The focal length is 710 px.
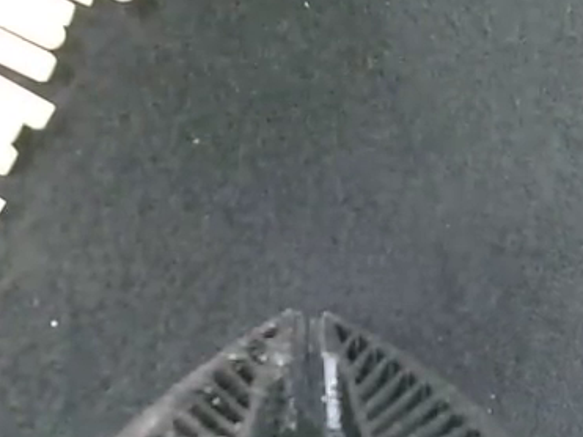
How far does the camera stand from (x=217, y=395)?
0.354 ft

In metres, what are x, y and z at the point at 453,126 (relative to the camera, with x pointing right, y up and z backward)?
(0.039, 0.022, -0.170)

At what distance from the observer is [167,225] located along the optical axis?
0.144 meters

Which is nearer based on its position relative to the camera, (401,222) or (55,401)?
(55,401)

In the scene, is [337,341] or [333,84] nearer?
[337,341]

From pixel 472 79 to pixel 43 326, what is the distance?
0.368 ft

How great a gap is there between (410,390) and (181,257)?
0.187ft

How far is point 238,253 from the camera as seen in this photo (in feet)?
0.482

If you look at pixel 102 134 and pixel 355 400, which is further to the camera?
pixel 102 134

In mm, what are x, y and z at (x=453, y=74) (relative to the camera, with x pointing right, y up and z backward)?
(40, 35, -173)

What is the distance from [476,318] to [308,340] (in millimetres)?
43

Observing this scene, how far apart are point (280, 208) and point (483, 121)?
0.058m

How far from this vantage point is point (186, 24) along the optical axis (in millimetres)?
153

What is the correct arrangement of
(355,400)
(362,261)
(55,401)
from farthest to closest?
(362,261)
(55,401)
(355,400)

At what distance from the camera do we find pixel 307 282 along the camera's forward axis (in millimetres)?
150

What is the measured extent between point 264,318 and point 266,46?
59mm

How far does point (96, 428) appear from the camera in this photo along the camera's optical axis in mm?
132

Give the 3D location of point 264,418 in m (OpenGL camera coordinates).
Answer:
(-0.004, -0.030, -0.107)

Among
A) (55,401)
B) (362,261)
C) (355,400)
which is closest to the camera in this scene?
(355,400)

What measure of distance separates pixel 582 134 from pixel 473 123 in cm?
3.4

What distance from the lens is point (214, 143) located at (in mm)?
150

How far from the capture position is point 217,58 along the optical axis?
0.154 meters

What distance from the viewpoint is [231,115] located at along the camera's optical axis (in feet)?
0.501
